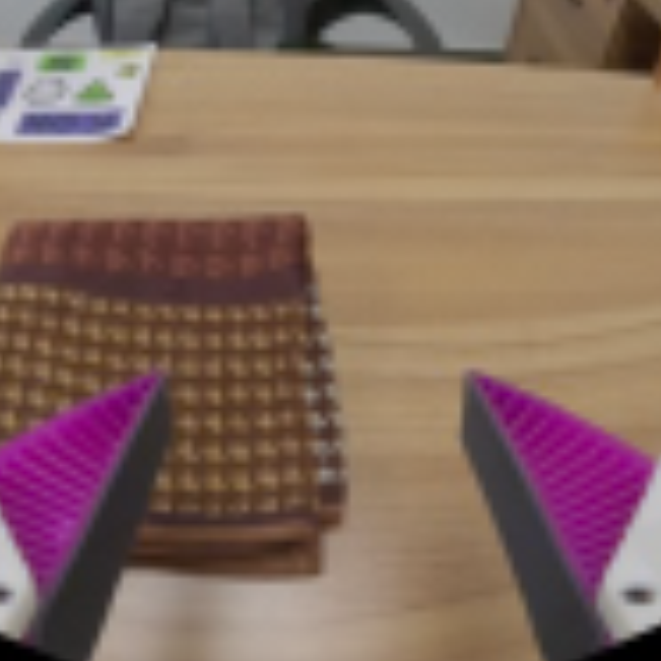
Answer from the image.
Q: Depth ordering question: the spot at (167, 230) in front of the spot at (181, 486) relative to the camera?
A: No.
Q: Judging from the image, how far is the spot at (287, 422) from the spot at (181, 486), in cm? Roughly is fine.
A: It comes to 6 cm.
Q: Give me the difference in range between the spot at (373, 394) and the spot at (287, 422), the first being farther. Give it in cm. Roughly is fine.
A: The spot at (373, 394) is 6 cm farther back.
